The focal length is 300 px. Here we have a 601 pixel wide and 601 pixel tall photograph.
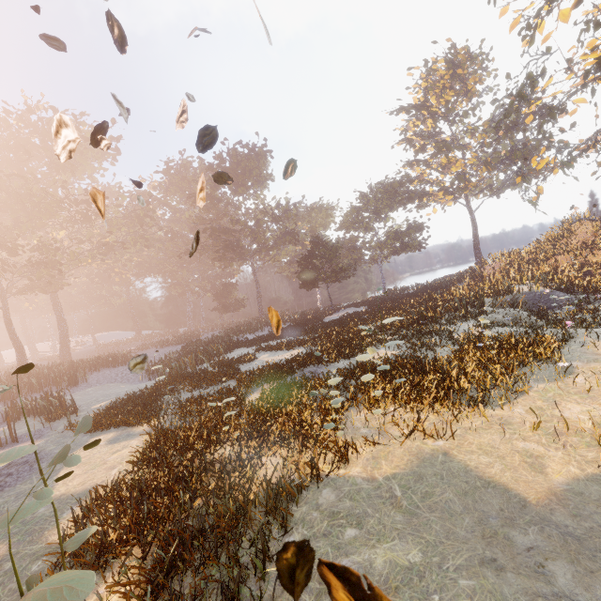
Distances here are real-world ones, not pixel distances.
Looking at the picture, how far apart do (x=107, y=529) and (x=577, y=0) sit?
1313 inches

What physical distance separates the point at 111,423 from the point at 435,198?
4662cm

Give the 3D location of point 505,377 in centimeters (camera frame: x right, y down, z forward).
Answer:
(516, 193, 756)

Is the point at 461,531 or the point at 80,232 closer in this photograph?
the point at 461,531

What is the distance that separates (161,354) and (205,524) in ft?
111

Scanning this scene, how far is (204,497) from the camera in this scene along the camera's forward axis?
540 cm

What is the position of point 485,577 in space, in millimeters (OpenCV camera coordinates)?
(2027, 3048, 3301)

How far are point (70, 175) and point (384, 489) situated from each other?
5573 centimetres

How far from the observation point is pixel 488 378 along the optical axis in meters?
7.20

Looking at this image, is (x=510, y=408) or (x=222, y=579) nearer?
(x=222, y=579)

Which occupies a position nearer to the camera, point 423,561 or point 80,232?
point 423,561

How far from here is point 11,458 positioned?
2.98 m

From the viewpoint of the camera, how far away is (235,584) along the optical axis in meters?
3.26

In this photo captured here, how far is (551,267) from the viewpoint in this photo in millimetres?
24609

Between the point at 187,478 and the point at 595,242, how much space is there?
1338 inches

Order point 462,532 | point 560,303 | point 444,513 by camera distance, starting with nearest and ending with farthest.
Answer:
point 462,532
point 444,513
point 560,303

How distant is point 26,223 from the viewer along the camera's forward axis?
32.9 metres

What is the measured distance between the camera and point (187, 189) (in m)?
59.6

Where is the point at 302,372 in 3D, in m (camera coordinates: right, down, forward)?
(0.10, 3.08, 12.88)

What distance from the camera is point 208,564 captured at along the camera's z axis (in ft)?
13.3

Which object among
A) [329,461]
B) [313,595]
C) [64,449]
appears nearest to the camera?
[64,449]

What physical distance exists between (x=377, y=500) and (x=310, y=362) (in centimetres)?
919

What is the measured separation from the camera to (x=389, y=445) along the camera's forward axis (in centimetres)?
561
